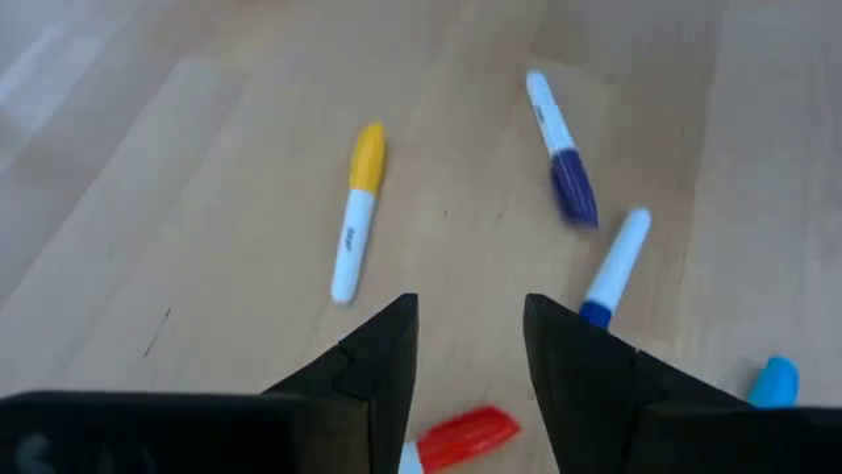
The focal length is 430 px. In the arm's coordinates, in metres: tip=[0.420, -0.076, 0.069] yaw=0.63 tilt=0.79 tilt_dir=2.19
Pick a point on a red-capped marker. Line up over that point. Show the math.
Red-capped marker: at (459, 435)
Spot straight below the gripper: (450, 363)
Error right in the image ≈ 0.003 m
Error up in the image ≈ -0.027 m
Image right, in the arm's axes = (cos(yaw), sin(yaw)) = (cos(0.63), sin(0.63)) = (0.808, 0.589)
Image up, in the arm's axes = (-sin(yaw), cos(yaw)) = (-0.589, 0.808)
Move = error right · image right + error up · image up = 0.003 · (0.808, 0.589) + (-0.027) · (-0.589, 0.808) = (0.018, -0.020) m
New position = tip + move = (0.420, -0.076) + (0.018, -0.020) = (0.438, -0.096) m
Distance to move = √(0.018² + (-0.020)²) = 0.027 m
Lined up to begin with (within 0.02 m)? 0.027 ≥ 0.02, so no
